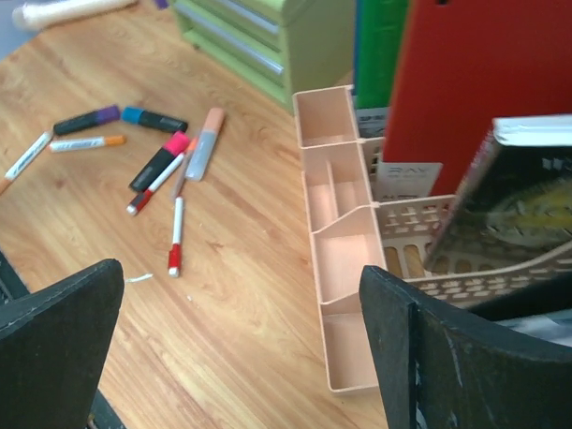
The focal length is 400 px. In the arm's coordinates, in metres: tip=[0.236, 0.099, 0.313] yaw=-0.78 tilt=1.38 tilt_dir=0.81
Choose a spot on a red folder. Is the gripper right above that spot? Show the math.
Red folder: pixel (508, 58)
Going straight down, the gripper lands at: (284, 381)
Offset right in the image ≈ 0.174 m
Offset up in the image ≈ 0.177 m
Image right, in the arm's axes = (cos(yaw), sin(yaw)) = (cos(-0.78), sin(-0.78)) = (0.711, -0.703)
Image up, in the arm's axes = (-sin(yaw), cos(yaw)) = (0.703, 0.711)
Move = offset right × image right + offset up × image up = 0.174 × (0.711, -0.703) + 0.177 × (0.703, 0.711) = (0.248, 0.004) m
New position = tip + move = (0.236, 0.099) + (0.248, 0.004) = (0.484, 0.103) m
Distance to move = √(0.248² + 0.004²) = 0.248 m
Lined up (within 0.02 m)? 0.248 ≥ 0.02, so no
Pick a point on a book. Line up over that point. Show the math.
Book: pixel (561, 172)
Going straight down, the gripper lands at: (284, 381)
Offset right in the image ≈ 0.199 m
Offset up in the image ≈ 0.101 m
Image right, in the arm's axes = (cos(yaw), sin(yaw)) = (cos(-0.78), sin(-0.78)) = (0.711, -0.703)
Image up, in the arm's axes = (-sin(yaw), cos(yaw)) = (0.703, 0.711)
Move = offset right × image right + offset up × image up = 0.199 × (0.711, -0.703) + 0.101 × (0.703, 0.711) = (0.212, -0.068) m
New position = tip + move = (0.236, 0.099) + (0.212, -0.068) = (0.448, 0.031) m
Distance to move = √(0.212² + (-0.068)²) = 0.223 m
Lined up already (within 0.02 m)? 0.223 ≥ 0.02, so no
